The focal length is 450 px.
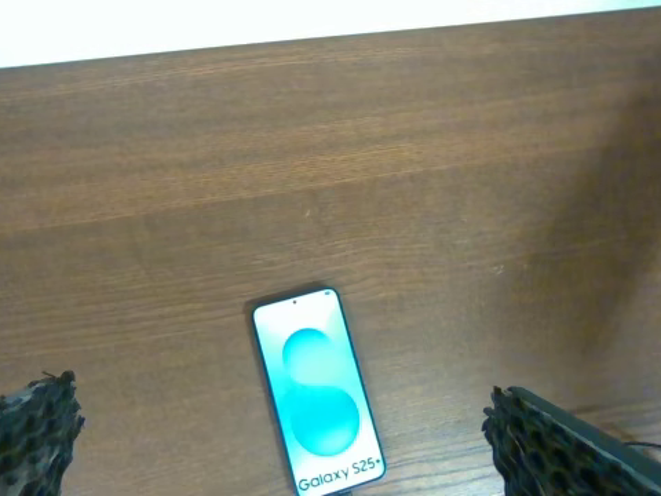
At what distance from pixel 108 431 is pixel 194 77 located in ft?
1.018

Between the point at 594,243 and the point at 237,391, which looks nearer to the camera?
the point at 237,391

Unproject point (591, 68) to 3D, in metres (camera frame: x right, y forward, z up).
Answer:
(0.271, 0.489, 0.188)

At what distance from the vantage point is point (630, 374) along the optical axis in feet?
1.420

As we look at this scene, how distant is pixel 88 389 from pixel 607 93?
57.0cm

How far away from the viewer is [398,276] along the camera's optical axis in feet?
1.327

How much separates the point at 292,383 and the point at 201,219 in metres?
0.157

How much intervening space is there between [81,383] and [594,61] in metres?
0.582

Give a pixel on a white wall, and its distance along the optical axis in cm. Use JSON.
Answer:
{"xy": [126, 28], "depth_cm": 35.7}

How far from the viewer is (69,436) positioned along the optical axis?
8.8 centimetres

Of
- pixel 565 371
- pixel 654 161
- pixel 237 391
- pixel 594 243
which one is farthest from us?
pixel 654 161

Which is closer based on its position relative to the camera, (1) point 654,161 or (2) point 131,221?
(2) point 131,221

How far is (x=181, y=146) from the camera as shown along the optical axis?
385 millimetres

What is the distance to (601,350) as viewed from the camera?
16.97 inches

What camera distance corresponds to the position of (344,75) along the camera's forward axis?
43.0 centimetres

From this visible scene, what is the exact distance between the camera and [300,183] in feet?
1.316

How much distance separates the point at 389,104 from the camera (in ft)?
1.422

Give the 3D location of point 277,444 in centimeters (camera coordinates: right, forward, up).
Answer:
(-4.3, 35.8, -15.8)
